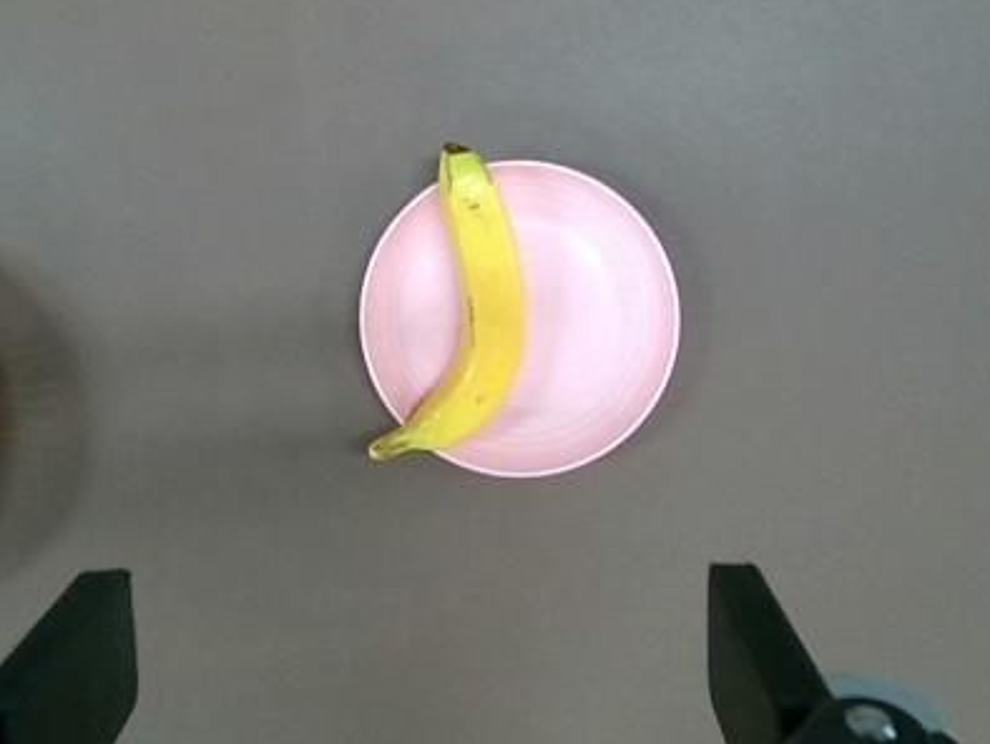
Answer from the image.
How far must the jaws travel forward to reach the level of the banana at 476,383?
Estimated 42.5 centimetres.
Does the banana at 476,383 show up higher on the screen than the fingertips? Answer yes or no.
Yes.
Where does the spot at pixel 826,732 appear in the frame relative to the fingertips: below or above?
The spot at pixel 826,732 appears below the fingertips in the frame.
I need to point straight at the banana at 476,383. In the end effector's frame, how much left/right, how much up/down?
Move 0.9 centimetres to the right and 8.4 centimetres down.
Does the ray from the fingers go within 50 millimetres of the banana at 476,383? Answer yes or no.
No.
